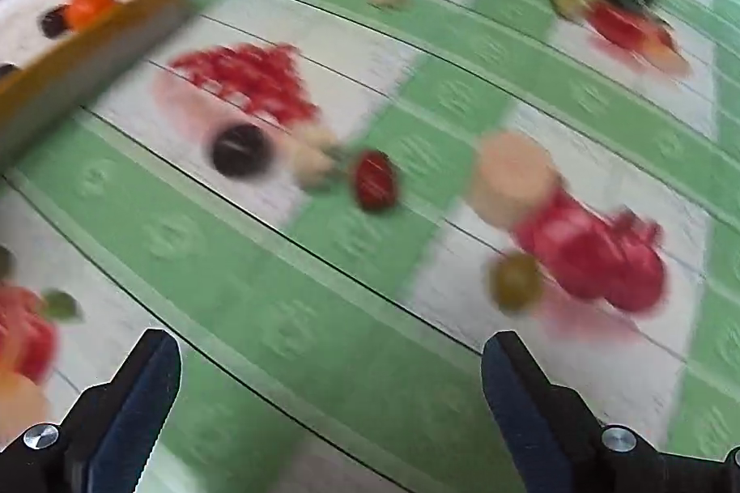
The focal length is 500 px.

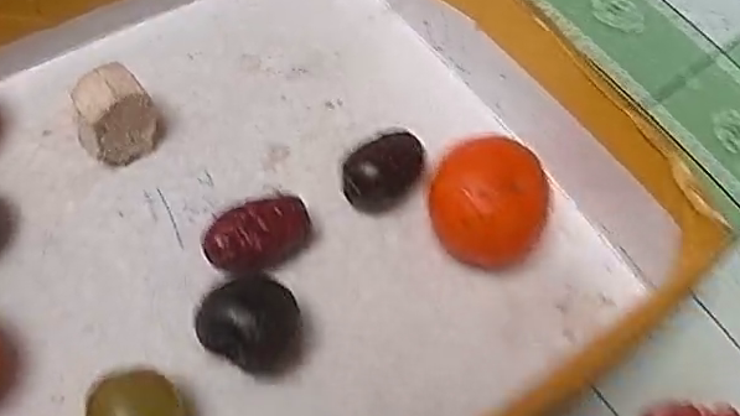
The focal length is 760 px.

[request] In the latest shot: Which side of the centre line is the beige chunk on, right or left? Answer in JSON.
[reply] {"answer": "left"}
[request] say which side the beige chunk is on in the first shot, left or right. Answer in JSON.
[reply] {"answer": "right"}
